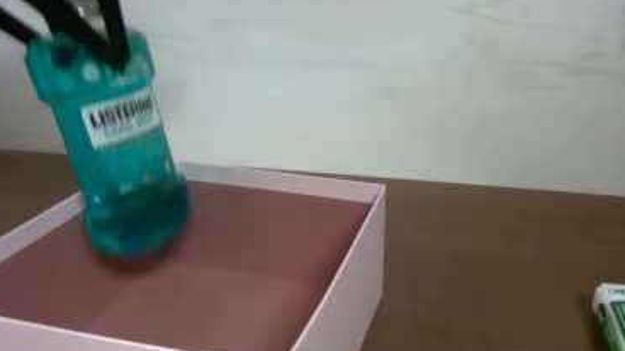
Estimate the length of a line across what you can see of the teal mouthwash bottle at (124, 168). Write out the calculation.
Physical span ≈ 13.1 cm
Edges: (84, 48), (152, 252)
Span in the image = √((152 − 84)² + (252 − 48)²) = 215 px
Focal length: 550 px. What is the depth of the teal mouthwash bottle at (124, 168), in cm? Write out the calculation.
Distance from the camera = focal length × physical span / span in the image = 550 × 13.1 / 215 = 33.5 cm
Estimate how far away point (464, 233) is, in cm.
52.4
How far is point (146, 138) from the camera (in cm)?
34.9
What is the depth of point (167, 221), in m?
0.37
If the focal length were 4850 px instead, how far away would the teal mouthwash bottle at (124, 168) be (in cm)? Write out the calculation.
Distance from the camera = focal length × physical span / span in the image = 4850 × 13.1 / 215 = 295.5 cm
